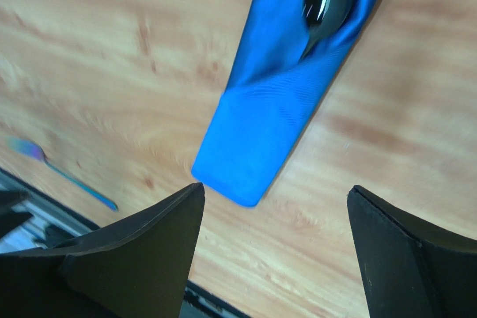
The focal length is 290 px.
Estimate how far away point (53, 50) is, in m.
0.36
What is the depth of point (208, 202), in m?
0.33
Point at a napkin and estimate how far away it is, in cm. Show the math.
Position in the image: (277, 84)
Opposite edges: (235, 59), (315, 107)
Apparent size = √((315 − 235)² + (107 − 59)²) = 93 px
True size ≈ 8.1 cm
Depth = focal length × true size ÷ apparent size = 290 × 8.1 ÷ 93 = 25.3 cm
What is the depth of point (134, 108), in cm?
33.3
